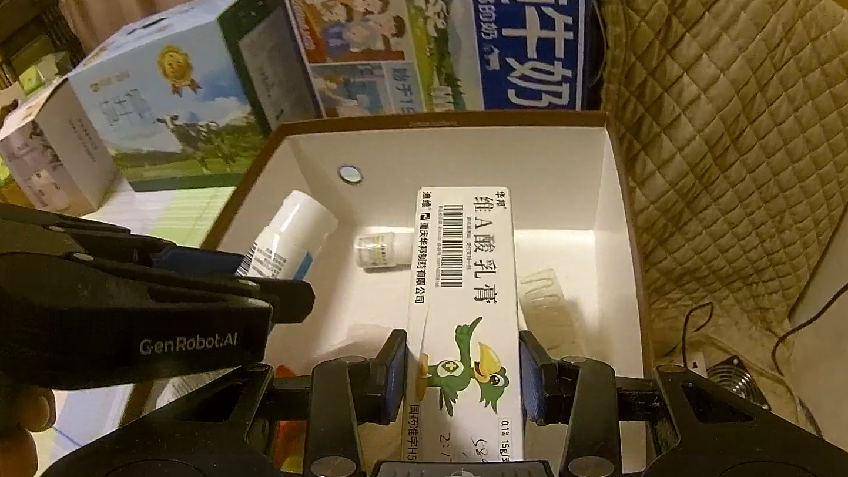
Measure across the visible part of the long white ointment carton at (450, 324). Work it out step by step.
Actual size ≈ 3.4 cm
Endpoints: (408, 324), (518, 324)
Size in the image = 518 − 408 = 110 px
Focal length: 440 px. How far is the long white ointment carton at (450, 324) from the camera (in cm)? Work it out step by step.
Distance from the camera = focal length × actual size / size in the image = 440 × 3.4 / 110 = 13.6 cm
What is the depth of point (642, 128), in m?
0.421
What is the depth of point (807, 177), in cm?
42.1
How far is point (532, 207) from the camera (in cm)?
34.5
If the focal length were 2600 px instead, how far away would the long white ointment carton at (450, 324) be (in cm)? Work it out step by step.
Distance from the camera = focal length × actual size / size in the image = 2600 × 3.4 / 110 = 80.4 cm
